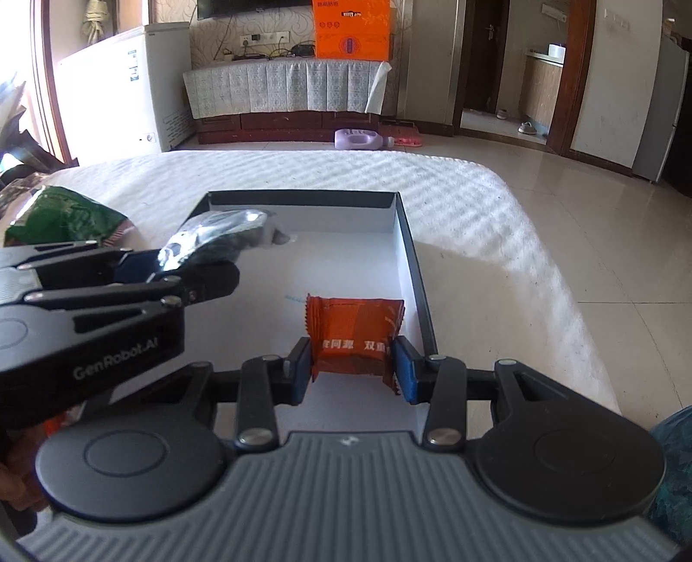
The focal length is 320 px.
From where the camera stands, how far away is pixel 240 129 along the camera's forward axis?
1.822m

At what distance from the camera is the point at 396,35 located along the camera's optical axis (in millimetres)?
1671

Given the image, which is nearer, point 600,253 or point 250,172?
point 250,172

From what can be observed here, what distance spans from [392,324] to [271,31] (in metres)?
2.374

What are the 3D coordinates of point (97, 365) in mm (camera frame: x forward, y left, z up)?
(67, 72, -28)

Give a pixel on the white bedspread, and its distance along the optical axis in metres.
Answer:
(475, 208), 0.341 metres

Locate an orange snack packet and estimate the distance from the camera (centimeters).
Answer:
(354, 333), 13.7 centimeters

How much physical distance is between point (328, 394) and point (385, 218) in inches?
6.65

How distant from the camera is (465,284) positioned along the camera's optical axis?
249 mm

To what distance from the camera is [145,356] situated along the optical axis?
0.086 m

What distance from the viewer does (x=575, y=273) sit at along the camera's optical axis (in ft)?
3.487

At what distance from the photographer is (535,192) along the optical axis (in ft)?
5.159

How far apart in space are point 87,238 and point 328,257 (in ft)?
0.819

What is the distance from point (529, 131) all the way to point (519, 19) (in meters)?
1.373

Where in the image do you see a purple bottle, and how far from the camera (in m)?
[361, 138], 1.696 m

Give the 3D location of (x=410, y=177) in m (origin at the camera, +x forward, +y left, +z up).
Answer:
(0.395, -0.075, 0.116)

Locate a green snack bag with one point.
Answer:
(64,214)

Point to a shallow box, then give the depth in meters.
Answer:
(404,225), 0.243 meters

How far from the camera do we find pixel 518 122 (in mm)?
2805

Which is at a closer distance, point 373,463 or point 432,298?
point 373,463

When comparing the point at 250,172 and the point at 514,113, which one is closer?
the point at 250,172

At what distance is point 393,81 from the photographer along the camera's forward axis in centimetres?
189.8
